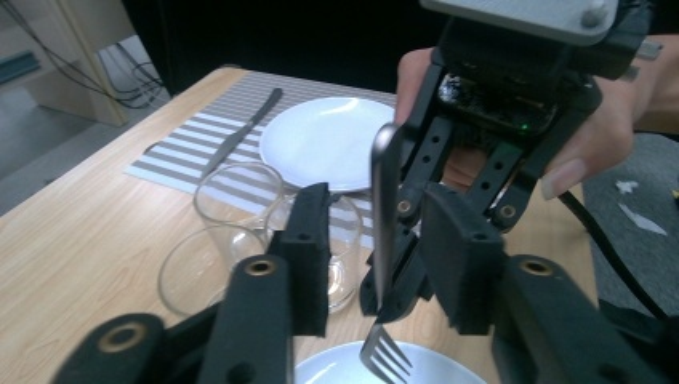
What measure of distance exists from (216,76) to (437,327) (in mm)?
557

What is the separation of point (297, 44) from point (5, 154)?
1.355 metres

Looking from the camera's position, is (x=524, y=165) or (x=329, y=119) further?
(x=329, y=119)

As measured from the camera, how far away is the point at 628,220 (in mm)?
1160

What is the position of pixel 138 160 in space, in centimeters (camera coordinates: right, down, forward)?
(-26.4, -4.1, 45.1)

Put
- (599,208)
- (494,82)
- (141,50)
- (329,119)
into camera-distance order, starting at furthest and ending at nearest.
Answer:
(141,50)
(599,208)
(329,119)
(494,82)

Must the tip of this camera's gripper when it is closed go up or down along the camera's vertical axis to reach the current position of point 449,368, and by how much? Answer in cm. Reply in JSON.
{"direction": "down", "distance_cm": 11.5}

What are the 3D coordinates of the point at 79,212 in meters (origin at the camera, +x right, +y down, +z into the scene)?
(-0.294, 0.023, 0.388)

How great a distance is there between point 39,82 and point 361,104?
6.064 ft

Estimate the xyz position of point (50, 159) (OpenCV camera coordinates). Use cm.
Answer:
(-120.5, -13.6, 143.1)

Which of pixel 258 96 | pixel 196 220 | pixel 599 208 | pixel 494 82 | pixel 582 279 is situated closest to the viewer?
pixel 494 82

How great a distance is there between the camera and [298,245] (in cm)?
7.3

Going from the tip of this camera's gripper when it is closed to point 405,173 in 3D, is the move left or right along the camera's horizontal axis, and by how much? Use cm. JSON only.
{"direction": "right", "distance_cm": 2.1}

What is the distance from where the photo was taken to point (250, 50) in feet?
4.218

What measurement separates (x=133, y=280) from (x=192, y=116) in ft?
0.944

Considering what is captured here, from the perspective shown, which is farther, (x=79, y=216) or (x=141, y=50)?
(x=141, y=50)

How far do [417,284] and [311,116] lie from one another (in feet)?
1.307

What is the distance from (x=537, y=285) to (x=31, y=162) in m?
1.885

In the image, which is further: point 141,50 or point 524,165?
point 141,50

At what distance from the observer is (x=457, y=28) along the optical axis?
0.127 metres

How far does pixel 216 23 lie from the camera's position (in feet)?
4.759

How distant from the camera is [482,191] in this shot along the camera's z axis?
14.0cm

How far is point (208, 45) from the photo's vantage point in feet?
4.902

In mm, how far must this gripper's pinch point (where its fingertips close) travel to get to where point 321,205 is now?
28

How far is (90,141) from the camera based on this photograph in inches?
59.64

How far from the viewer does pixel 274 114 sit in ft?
1.723

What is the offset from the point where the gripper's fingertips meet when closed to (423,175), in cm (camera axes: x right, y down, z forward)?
(2.7, -1.5, 3.9)
